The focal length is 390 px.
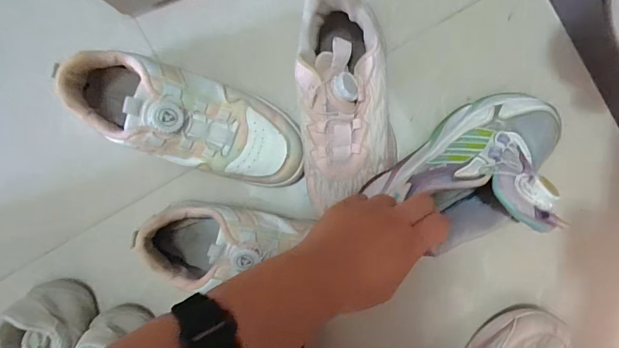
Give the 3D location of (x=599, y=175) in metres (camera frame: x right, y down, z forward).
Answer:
(0.341, 0.001, 0.423)

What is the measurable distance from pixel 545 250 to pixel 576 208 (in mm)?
62

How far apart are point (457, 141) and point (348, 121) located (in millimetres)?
110

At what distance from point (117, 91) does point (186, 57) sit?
8.5 centimetres

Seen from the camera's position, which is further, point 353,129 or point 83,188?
point 83,188

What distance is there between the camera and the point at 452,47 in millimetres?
439

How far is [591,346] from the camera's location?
41.9 cm

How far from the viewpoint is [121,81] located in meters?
0.438

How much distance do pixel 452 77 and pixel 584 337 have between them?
345mm

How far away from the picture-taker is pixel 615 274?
0.419 m

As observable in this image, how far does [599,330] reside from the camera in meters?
0.419

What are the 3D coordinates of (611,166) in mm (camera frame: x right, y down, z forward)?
(354, -9, 420)

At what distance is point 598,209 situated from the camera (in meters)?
0.424

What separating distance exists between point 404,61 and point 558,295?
0.331m

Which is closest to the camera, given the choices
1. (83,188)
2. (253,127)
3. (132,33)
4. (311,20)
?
(311,20)

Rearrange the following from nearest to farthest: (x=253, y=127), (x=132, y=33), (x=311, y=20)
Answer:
(x=311, y=20) → (x=253, y=127) → (x=132, y=33)

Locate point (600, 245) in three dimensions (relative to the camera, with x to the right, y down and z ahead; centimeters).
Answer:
(34.7, 8.5, 42.4)

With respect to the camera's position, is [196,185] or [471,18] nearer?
[471,18]

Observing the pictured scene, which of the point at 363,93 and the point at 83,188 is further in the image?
the point at 83,188

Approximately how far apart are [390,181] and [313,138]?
8.7cm

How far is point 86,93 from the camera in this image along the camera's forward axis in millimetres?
398

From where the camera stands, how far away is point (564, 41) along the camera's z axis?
1.386 ft

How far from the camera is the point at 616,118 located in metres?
0.413
